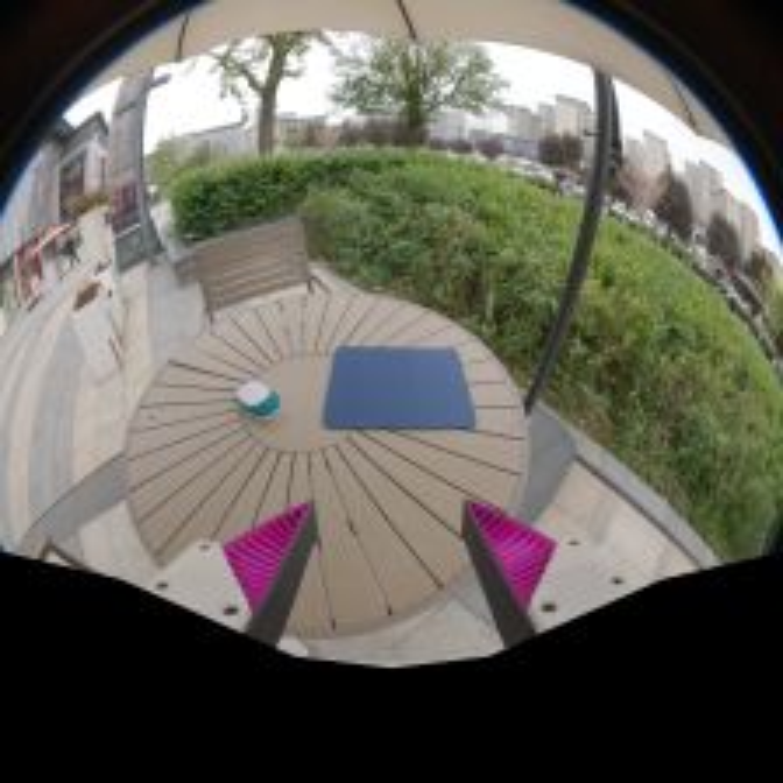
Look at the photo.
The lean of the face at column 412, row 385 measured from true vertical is 90°.
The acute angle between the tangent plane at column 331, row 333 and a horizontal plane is 0°.
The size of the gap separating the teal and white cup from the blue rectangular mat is 7 cm.
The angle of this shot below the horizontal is 46°.
